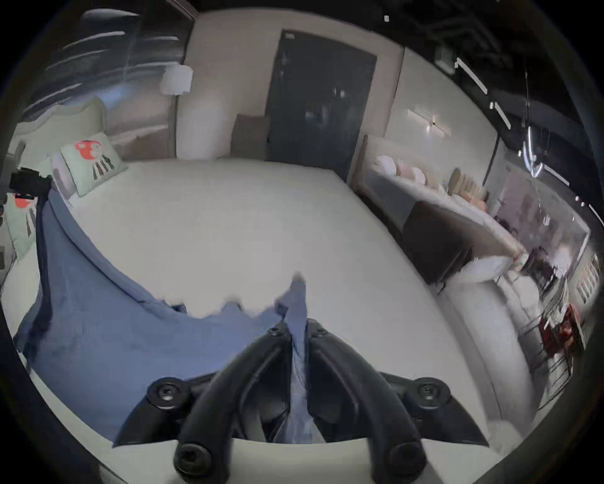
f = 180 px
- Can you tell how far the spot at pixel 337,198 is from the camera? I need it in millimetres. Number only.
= 754
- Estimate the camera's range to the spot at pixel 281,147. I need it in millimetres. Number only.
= 2401
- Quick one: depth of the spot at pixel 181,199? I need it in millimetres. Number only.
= 510
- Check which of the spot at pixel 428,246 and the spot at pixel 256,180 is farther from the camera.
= spot at pixel 428,246
